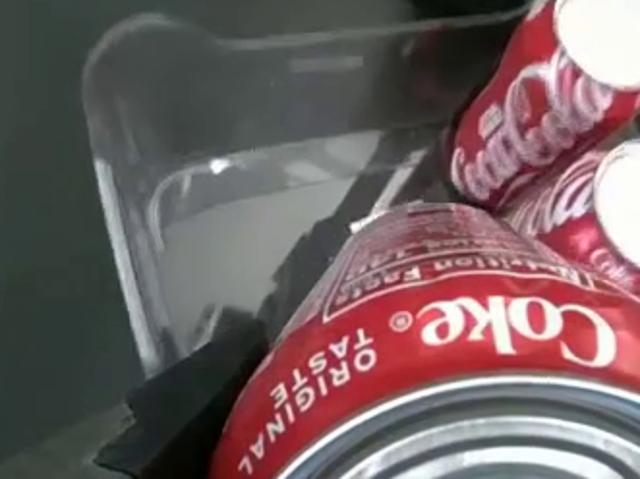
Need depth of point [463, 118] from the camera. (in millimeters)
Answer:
339 millimeters
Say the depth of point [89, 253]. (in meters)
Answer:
0.317 meters
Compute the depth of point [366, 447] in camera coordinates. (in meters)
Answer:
0.065 meters
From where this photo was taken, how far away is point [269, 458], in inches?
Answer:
2.6 inches
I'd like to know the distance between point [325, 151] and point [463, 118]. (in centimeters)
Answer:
7.8 centimeters
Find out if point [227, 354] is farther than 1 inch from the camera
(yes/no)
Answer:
Yes
